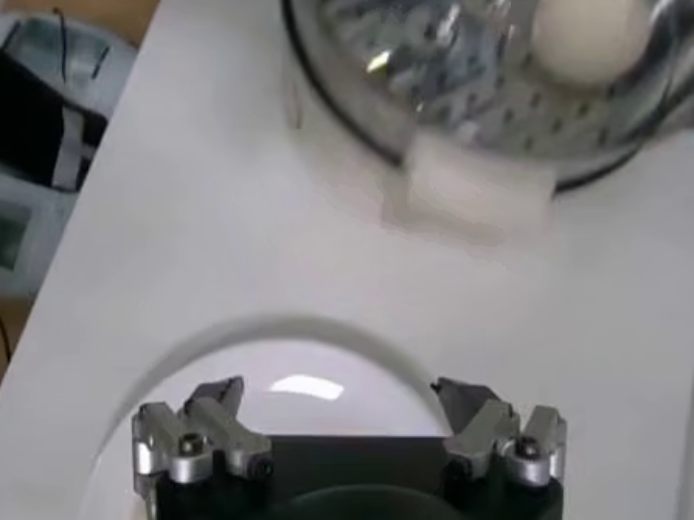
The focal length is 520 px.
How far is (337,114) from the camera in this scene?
33.7 centimetres

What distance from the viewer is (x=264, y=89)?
497 mm

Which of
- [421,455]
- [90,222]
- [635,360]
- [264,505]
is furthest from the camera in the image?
[635,360]

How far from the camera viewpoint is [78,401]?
0.413 m

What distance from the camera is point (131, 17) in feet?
4.308

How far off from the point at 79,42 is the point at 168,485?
1.180 metres

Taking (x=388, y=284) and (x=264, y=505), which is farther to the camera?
(x=388, y=284)

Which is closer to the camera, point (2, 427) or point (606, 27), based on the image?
point (606, 27)

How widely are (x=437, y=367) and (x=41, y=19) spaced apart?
42.85 inches

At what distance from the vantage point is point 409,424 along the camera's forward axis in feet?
1.427

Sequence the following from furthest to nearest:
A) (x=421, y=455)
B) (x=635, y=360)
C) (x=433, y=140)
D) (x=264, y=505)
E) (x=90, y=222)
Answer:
(x=635, y=360), (x=90, y=222), (x=433, y=140), (x=421, y=455), (x=264, y=505)

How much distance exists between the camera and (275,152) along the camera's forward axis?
1.591 feet

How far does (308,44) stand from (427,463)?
25.7cm

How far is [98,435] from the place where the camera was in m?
0.410

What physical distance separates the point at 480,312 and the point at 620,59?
22.9 centimetres

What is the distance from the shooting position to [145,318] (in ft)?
1.431

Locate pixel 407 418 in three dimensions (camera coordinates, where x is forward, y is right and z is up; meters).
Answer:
(0.435, 0.050, -0.134)

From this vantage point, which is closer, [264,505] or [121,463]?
[264,505]

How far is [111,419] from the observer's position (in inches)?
16.31

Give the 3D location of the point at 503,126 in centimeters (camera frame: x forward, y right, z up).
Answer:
(35.5, 10.5, 9.0)

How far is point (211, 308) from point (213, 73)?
22.7cm

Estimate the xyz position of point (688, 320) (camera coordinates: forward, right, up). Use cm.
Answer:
(50.2, 32.3, -5.8)

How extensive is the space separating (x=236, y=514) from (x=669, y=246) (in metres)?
0.525
